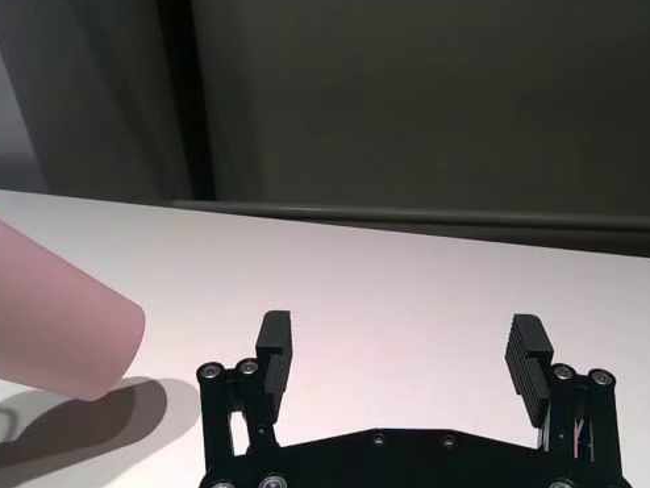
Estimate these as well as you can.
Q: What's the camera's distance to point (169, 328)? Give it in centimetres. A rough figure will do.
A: approximately 36 centimetres
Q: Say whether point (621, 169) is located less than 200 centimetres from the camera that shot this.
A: yes
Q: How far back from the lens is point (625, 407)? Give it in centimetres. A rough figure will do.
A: approximately 27 centimetres
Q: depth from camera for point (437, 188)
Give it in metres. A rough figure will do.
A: approximately 0.93 metres
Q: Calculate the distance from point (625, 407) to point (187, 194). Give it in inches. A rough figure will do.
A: approximately 35 inches
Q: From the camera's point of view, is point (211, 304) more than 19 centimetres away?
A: yes
